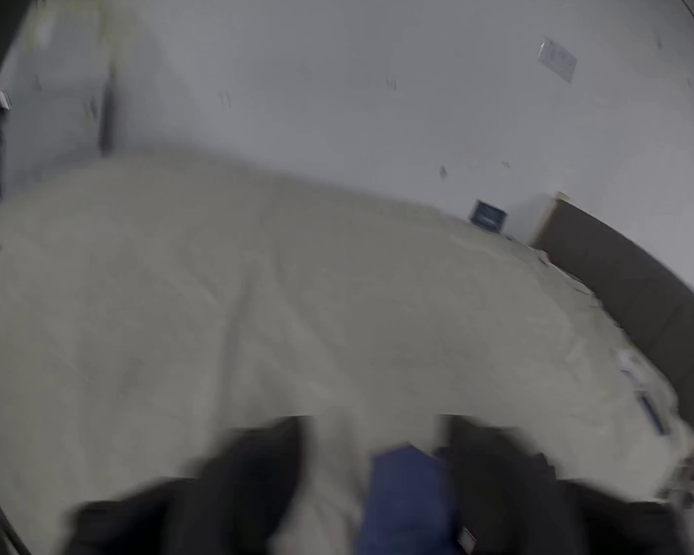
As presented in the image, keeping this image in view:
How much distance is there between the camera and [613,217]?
1.174 metres

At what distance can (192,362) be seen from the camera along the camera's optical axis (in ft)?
0.798

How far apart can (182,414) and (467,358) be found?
0.362 metres

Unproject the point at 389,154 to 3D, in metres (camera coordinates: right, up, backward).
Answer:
(0.169, 0.520, -1.095)

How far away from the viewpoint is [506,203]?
1.189 metres

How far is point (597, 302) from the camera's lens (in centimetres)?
72.6

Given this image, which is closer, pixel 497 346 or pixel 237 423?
pixel 237 423

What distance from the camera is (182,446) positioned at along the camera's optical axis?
0.174 m

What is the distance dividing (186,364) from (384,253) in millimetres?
431

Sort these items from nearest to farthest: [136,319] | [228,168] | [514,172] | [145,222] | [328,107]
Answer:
[136,319] < [145,222] < [228,168] < [328,107] < [514,172]

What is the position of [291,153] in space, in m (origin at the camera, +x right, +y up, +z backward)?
(-0.239, 0.518, -1.094)

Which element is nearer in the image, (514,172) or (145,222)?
(145,222)

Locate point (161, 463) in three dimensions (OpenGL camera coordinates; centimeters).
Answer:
(-15.0, -14.0, -15.5)

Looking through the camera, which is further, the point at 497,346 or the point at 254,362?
the point at 497,346

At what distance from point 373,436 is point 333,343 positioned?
121 mm

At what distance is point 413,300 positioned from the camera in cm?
45.6

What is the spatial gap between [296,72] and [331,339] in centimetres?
108.8

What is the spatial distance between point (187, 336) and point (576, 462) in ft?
1.728

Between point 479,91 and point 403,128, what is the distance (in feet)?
1.256

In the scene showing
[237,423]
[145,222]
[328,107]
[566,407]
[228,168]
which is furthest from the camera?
[328,107]

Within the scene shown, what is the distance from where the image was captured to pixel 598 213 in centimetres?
117.3

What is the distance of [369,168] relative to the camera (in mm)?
1129

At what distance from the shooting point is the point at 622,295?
0.635 m
